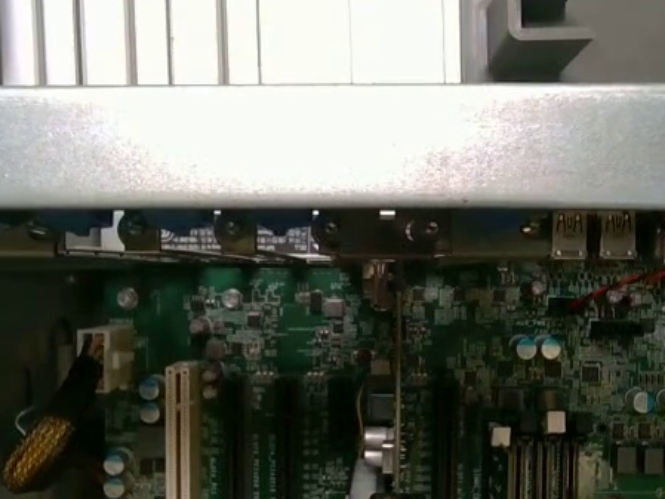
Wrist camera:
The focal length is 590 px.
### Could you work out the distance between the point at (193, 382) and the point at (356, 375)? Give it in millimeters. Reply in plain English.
The 3D distance between the point at (193, 382) and the point at (356, 375) comes to 63 mm.

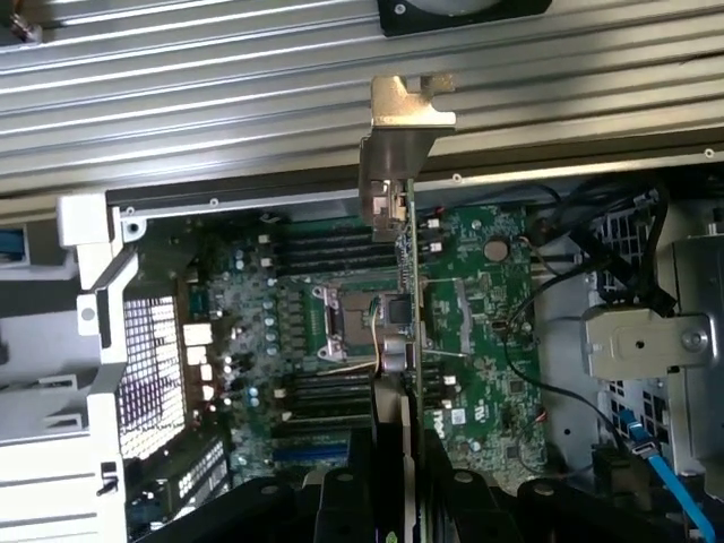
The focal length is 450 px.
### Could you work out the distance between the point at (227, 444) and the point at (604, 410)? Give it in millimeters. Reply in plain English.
The 3D distance between the point at (227, 444) and the point at (604, 410) comes to 345 mm.

